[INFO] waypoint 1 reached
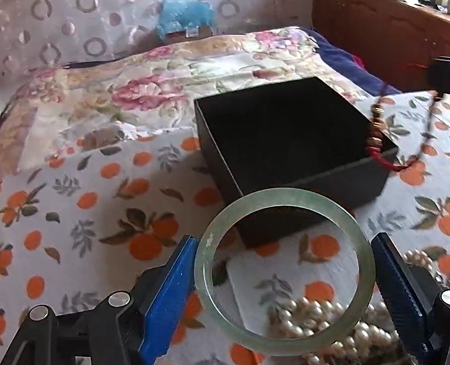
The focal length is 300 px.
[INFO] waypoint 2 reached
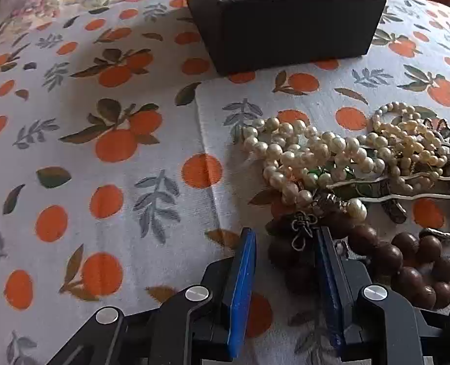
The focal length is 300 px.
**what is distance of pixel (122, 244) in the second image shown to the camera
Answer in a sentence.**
I'd estimate 5.3 inches.

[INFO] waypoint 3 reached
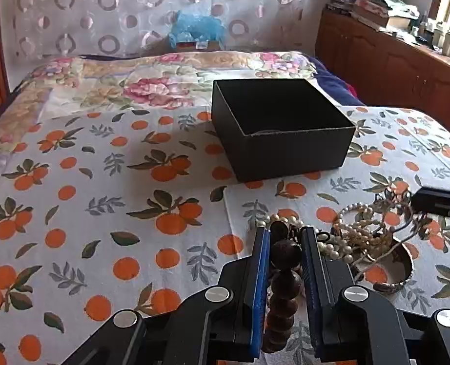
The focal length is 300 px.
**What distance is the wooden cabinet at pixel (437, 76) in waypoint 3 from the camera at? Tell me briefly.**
About 45.7 inches.

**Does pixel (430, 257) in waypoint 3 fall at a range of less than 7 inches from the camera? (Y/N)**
N

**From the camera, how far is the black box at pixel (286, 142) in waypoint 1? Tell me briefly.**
Roughly 11.4 inches from the viewpoint.

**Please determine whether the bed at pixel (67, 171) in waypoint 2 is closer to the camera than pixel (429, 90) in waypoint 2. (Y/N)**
Y

